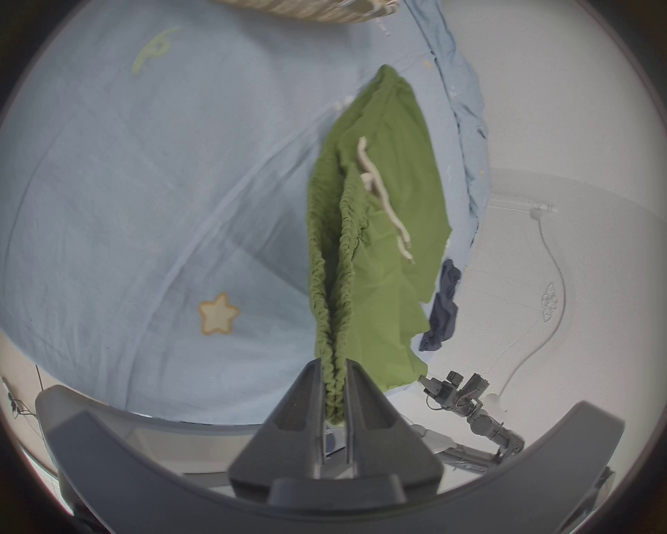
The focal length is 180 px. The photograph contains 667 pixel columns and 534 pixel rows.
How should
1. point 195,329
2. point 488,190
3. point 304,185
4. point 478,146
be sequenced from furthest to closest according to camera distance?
point 488,190 → point 478,146 → point 304,185 → point 195,329

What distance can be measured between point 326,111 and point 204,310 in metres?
0.212

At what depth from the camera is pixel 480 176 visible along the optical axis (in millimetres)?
591

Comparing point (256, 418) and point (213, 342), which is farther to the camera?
point (256, 418)

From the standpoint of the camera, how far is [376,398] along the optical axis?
62 millimetres

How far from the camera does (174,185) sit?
8.9cm

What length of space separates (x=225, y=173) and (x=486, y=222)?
147.5 centimetres

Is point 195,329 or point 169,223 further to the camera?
point 195,329

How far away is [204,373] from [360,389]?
0.155m

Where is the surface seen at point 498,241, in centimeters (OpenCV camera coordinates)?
(106.2, -16.7, 90.0)

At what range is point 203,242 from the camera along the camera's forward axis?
0.113 metres

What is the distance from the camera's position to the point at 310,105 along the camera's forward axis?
131 millimetres

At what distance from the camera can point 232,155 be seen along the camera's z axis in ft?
0.357

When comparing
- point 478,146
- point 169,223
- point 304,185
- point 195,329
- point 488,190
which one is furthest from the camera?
point 488,190

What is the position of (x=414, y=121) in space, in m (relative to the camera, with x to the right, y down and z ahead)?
(0.122, -0.221, 0.211)

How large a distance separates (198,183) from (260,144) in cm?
5.5

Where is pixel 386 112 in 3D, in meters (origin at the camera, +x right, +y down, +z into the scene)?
(0.064, -0.185, 0.169)

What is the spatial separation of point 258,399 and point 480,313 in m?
1.105

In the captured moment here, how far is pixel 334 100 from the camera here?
143 mm

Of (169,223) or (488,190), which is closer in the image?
(169,223)

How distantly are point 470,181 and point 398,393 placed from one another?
99.3cm

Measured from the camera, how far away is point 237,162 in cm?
11.3

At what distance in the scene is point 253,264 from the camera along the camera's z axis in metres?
0.145
